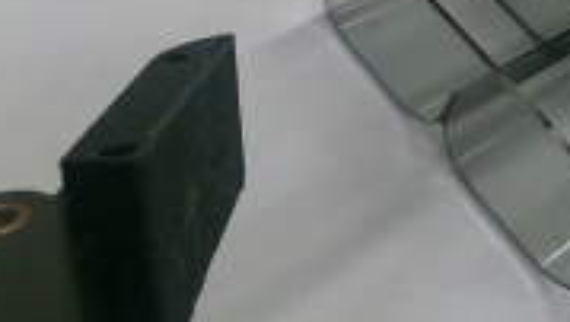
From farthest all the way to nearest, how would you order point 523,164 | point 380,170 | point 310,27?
point 310,27 > point 380,170 > point 523,164

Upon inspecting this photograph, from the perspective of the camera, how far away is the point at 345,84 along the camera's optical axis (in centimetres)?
21.0

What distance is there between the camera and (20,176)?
0.611 feet

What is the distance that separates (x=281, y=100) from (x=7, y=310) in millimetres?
145

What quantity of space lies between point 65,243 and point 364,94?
146mm

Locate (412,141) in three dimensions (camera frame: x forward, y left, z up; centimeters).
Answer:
(20.3, -3.8, 0.6)

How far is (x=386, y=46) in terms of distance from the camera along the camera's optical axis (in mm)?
197

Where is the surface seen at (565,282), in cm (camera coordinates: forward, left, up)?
(17.7, -7.4, -3.3)

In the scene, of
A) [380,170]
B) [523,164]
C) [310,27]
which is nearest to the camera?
[523,164]

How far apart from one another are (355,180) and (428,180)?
22 millimetres

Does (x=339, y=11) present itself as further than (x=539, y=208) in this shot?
Yes

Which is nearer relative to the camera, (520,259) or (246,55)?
(520,259)

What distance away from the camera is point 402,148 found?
20.1 centimetres

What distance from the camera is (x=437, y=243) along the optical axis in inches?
7.35

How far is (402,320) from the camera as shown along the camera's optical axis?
0.575ft

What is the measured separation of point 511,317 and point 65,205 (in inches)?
5.26

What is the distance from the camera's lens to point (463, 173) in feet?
0.64

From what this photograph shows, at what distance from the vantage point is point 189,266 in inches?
3.60

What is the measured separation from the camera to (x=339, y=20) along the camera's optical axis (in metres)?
0.21

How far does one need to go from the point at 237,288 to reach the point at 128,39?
0.271 feet

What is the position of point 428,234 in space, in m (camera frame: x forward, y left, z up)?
(0.188, -0.040, -0.020)

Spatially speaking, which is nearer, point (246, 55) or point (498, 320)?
point (498, 320)
